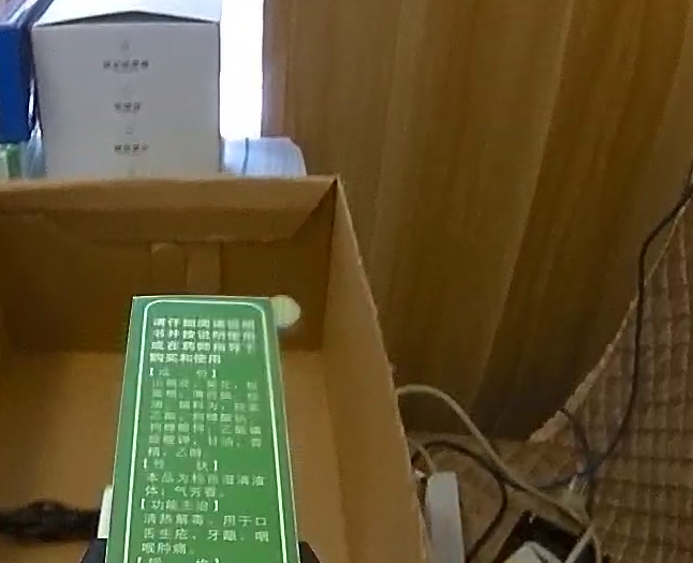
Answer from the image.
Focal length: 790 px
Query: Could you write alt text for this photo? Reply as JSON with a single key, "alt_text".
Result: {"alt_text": "A green carton with white Chinese text held above an open cardboard box, with a white box behind it, a brown curtain and cables to the right."}
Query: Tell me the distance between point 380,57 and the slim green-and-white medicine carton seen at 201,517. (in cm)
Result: about 69cm
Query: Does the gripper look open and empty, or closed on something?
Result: Closed on something
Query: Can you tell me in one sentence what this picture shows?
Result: A green carton printed with Chinese text is held over an open cardboard box, with a white box behind and a brown curtain, quilted fabric and cables to the right.
